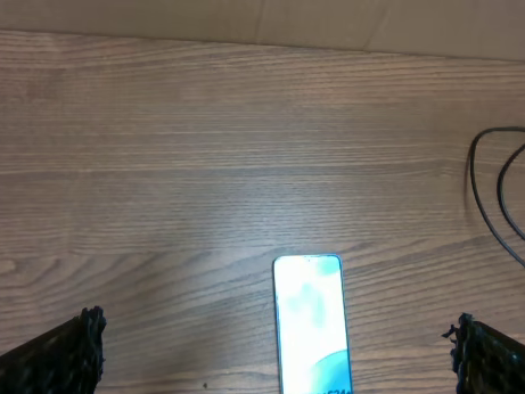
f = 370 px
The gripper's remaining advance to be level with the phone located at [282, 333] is 21 centimetres.
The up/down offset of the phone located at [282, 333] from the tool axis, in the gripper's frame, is 21 centimetres down.
